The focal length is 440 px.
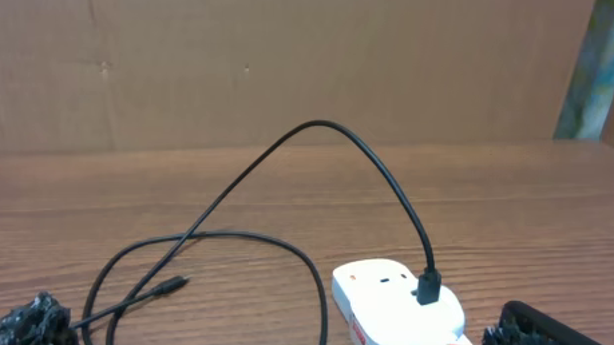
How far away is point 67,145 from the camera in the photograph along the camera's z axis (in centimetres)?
60.1

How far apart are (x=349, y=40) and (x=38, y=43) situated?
409mm

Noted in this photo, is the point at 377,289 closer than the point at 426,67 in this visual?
Yes

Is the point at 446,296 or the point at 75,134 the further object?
the point at 75,134

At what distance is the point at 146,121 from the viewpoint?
0.601 meters

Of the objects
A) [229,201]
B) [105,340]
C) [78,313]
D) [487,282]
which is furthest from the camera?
[229,201]

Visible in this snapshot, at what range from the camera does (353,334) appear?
0.293 metres

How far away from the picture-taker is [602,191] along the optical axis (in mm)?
546

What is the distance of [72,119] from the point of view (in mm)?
587

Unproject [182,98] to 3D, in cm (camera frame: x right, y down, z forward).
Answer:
(-17.3, -10.3, 59.4)

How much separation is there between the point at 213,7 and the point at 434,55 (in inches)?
12.16

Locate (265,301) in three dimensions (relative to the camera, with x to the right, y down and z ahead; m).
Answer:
(-0.035, 0.106, 0.358)

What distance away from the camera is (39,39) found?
0.538 meters

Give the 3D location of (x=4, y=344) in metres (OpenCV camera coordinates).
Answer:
(-0.051, 0.029, 0.071)

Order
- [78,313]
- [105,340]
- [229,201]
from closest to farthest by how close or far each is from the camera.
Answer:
[105,340] → [78,313] → [229,201]

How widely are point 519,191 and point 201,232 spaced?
381 mm

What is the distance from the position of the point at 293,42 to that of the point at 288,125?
0.118 m

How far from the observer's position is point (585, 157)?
25.21 inches

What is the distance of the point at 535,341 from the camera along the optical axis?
0.083 metres

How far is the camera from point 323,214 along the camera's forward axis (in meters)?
0.479

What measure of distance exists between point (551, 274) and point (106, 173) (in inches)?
20.14

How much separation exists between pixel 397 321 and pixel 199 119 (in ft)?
1.411
